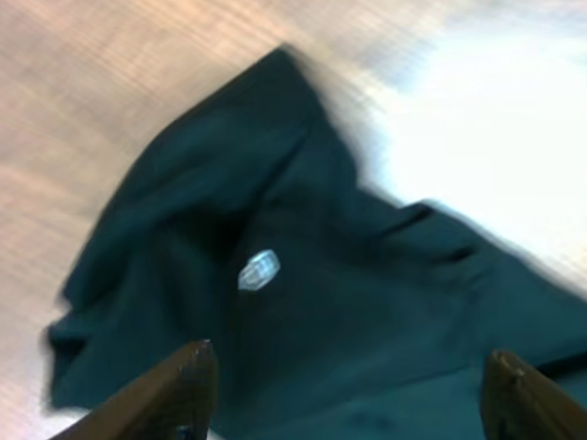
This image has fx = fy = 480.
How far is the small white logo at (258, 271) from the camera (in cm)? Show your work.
True size ≈ 2.9 cm
Opposite edges: (241, 289), (275, 255)
Size in pixels = √((275 - 241)² + (289 - 255)²) = 48 px
Depth = focal length · true size / size in pixels = 480 · 2.9 / 48 = 29.0 cm
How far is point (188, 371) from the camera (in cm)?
8.2
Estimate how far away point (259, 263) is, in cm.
29.1
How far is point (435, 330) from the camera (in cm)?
30.3
